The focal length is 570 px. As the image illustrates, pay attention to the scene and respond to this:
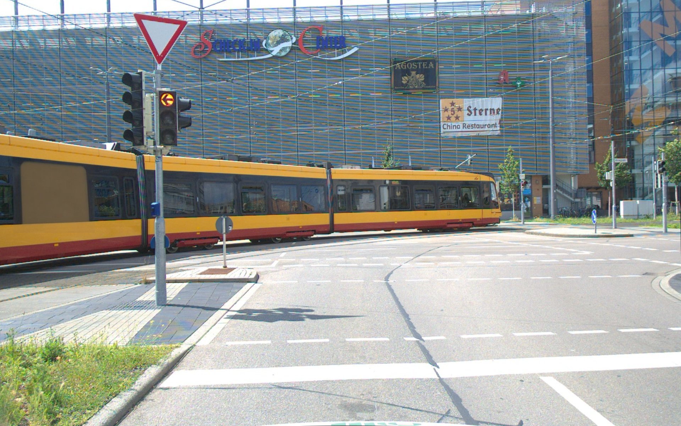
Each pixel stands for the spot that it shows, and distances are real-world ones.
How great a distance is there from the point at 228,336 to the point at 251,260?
379 inches

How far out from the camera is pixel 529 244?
20.8 meters

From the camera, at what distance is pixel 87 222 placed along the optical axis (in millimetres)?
16534

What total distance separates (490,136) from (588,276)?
5405 centimetres

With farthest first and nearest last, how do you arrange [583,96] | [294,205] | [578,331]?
[583,96] → [294,205] → [578,331]

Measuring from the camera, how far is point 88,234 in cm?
1654

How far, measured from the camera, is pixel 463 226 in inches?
1299

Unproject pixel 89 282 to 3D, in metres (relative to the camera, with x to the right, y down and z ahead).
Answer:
(-5.40, 1.47, 12.05)

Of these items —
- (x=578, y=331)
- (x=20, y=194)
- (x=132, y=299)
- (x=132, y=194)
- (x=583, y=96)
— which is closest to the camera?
(x=578, y=331)

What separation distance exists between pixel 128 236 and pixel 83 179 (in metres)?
2.44

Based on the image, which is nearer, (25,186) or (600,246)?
(25,186)

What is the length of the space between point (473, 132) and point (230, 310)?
58.9 meters

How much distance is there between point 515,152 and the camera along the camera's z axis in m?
64.4

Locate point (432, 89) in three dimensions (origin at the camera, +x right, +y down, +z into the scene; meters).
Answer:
(9.74, -12.75, 64.16)

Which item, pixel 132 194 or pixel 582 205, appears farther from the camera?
pixel 582 205

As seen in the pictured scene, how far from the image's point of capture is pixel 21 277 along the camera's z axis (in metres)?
13.4

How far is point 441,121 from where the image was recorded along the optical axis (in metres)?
64.4

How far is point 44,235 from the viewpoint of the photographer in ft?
48.9

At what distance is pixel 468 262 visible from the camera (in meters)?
15.3

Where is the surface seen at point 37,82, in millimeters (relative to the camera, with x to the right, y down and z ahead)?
(-35222, -13774, 65333)

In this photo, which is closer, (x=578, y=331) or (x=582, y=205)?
(x=578, y=331)

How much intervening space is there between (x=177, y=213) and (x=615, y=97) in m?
64.4

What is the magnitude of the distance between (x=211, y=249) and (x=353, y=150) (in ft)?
144
